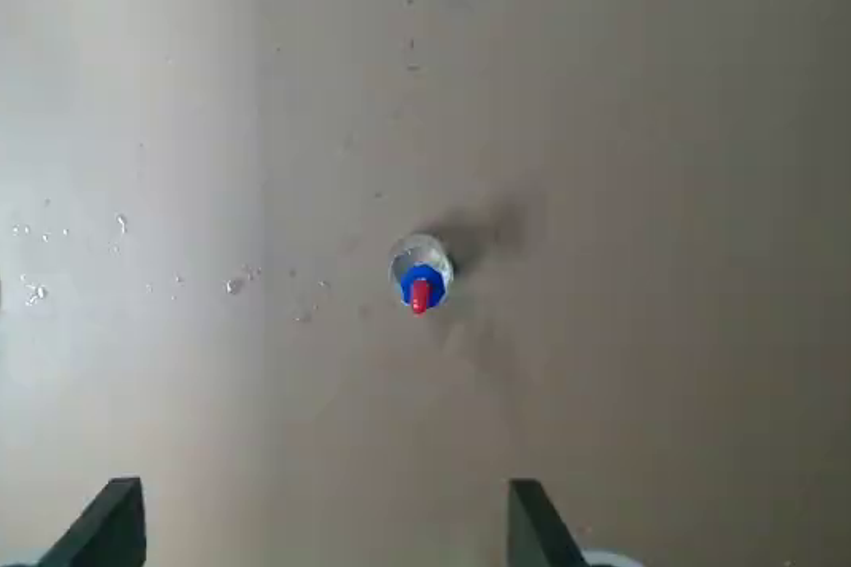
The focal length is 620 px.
What distance separates the dropper bottle located at (x=422, y=279) from the camera?
[A] 47.8 cm
[B] 83.8 cm
A
Please give the horizontal and the vertical move that line up the jaws with the dropper bottle located at (x=422, y=279).
[A] right 5.2 cm, up 1.0 cm
[B] left 5.2 cm, up 1.0 cm
A
